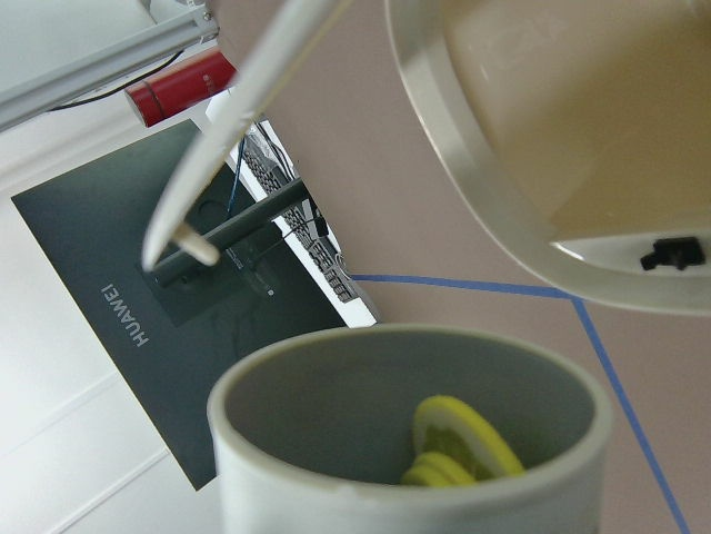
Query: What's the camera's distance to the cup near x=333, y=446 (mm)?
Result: about 141 millimetres
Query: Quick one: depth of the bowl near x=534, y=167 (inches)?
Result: about 7.4 inches
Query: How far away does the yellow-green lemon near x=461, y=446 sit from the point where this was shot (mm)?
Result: about 110 millimetres
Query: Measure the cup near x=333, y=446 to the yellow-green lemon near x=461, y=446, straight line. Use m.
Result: about 0.044 metres
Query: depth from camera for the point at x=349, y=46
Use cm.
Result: about 43.8 centimetres
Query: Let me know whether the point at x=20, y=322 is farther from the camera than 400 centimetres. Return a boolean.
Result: false
